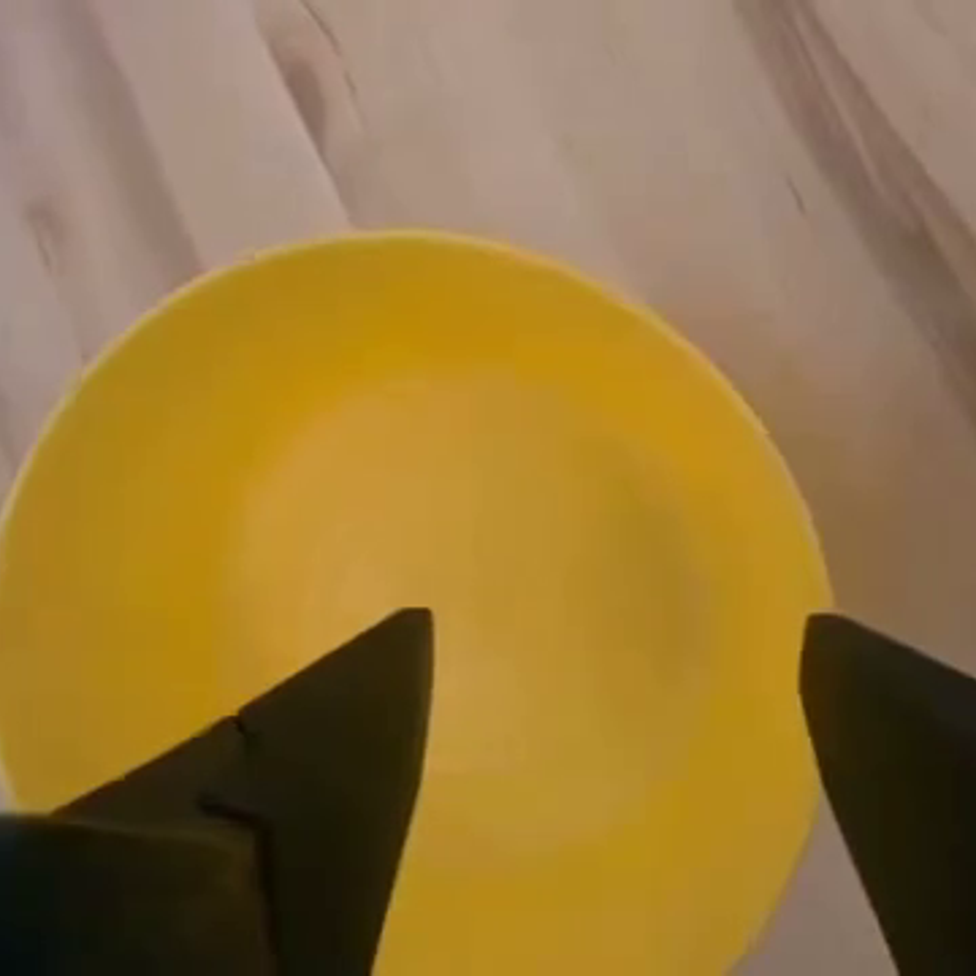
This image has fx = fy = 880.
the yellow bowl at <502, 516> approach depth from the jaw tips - 6.3 cm.
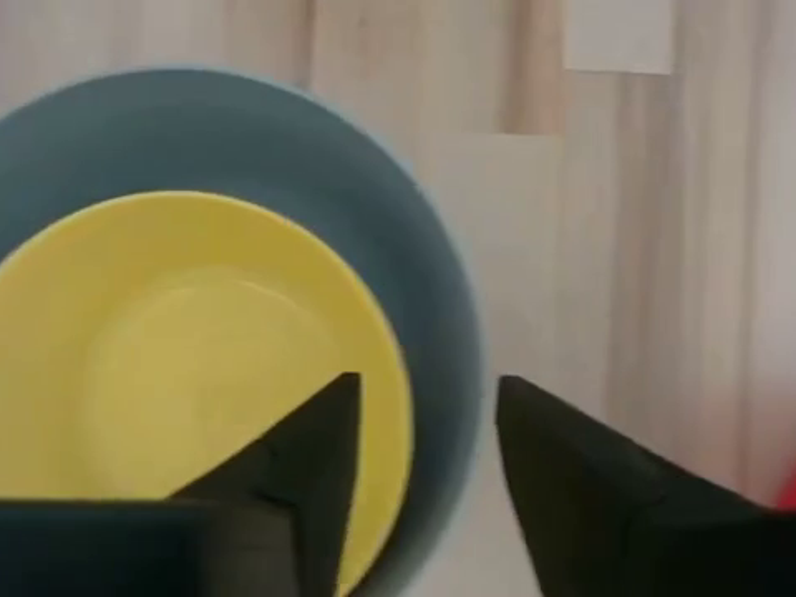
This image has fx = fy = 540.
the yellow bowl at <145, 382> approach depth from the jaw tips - 5.2 cm.
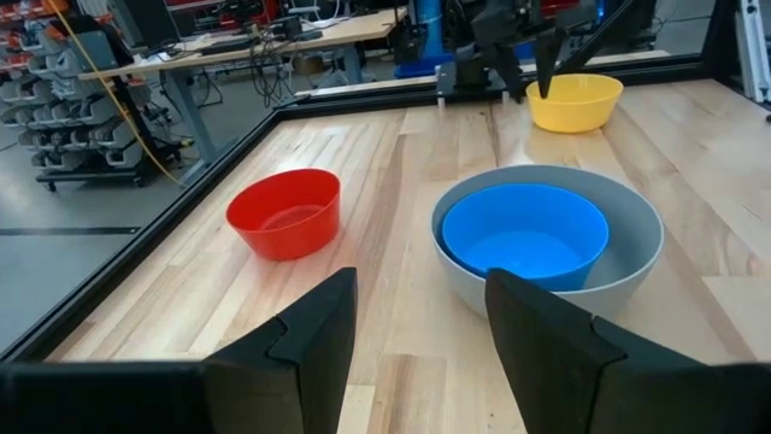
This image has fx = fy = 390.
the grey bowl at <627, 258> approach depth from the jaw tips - 16.4 cm.
